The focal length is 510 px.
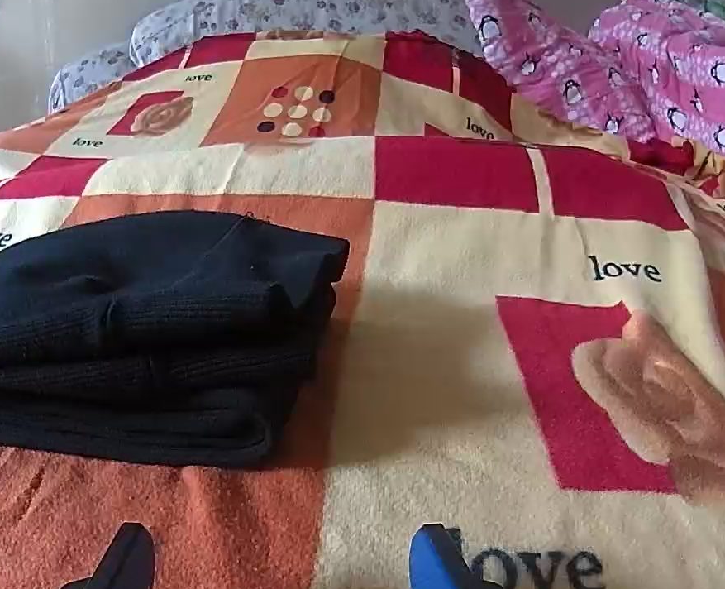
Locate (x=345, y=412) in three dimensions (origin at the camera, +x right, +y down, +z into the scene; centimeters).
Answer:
(-0.6, 4.6, 19.4)

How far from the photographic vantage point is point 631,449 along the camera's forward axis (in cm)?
17.7

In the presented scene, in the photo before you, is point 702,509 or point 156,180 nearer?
point 702,509

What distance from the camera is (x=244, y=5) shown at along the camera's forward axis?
100.2 centimetres

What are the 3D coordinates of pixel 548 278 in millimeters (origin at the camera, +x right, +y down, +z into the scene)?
(123, -15, 324)

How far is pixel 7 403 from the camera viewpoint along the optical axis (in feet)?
0.493

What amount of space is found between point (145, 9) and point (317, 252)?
1.440 metres

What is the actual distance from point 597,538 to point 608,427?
6.1 cm

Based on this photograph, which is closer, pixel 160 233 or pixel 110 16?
pixel 160 233

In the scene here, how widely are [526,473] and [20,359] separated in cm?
18.0

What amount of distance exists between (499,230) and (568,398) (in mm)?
176

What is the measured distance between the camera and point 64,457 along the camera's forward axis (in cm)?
16.0

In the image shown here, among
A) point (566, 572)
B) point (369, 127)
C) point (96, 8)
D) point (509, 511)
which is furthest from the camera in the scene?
point (96, 8)

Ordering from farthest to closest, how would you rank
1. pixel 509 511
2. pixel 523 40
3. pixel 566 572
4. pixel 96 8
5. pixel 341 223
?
pixel 96 8 > pixel 523 40 > pixel 341 223 > pixel 509 511 > pixel 566 572

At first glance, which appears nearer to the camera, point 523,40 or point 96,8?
point 523,40

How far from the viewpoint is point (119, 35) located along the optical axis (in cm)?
126.7

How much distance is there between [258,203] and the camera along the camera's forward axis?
37.8cm

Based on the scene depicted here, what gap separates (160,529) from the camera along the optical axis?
0.446 feet

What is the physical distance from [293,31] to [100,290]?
994mm

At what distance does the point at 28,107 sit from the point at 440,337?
1.679 m

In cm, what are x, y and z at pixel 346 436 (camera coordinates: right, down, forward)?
(-0.5, 5.2, 18.2)

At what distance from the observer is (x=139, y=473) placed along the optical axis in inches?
6.17

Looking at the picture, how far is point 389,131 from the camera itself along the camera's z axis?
0.804m
